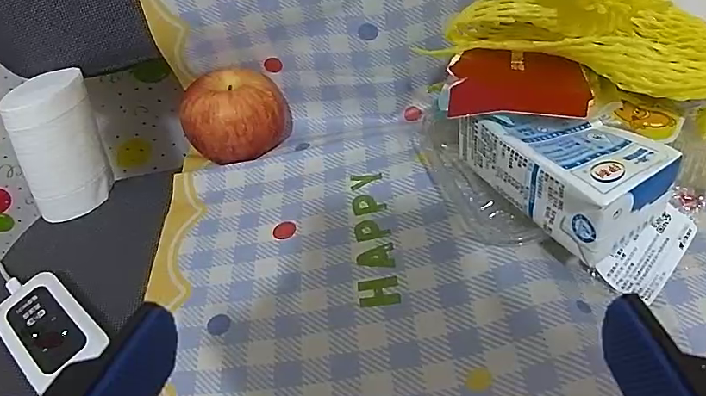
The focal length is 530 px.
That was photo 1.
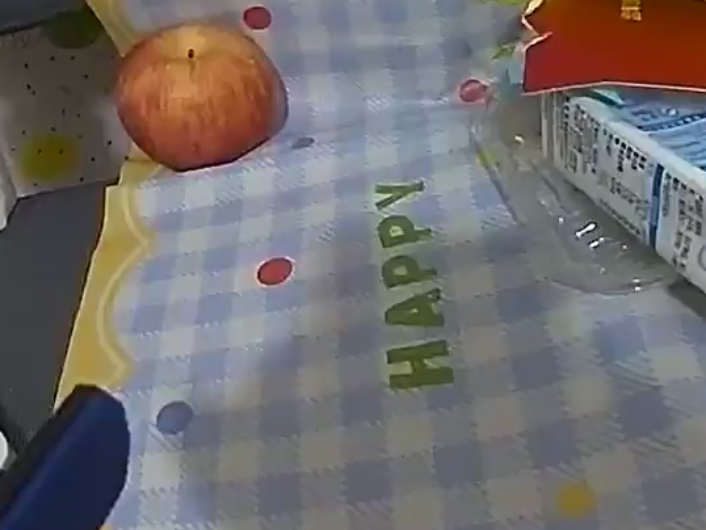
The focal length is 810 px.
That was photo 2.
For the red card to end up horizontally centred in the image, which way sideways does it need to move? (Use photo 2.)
left

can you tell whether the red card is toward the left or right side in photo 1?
right

